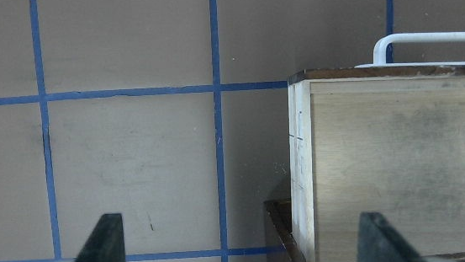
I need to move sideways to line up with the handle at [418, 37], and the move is 19 cm to the right.
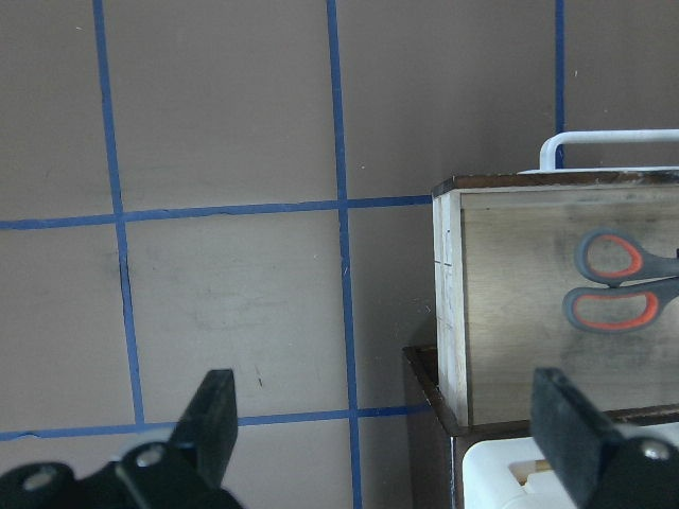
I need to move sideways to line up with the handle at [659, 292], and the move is 25 cm to the right.
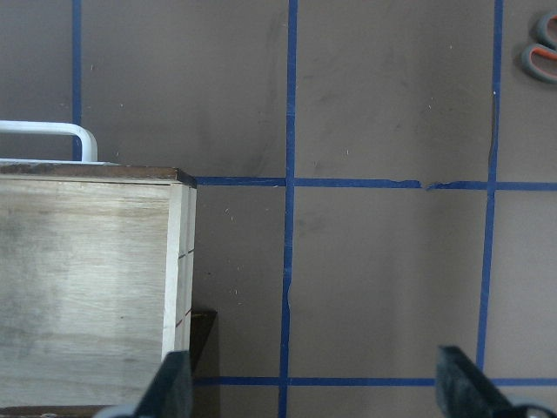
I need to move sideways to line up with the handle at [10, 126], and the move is 22 cm to the left.
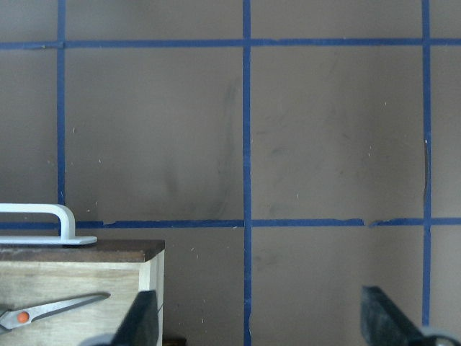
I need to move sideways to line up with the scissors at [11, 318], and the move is 22 cm to the left.
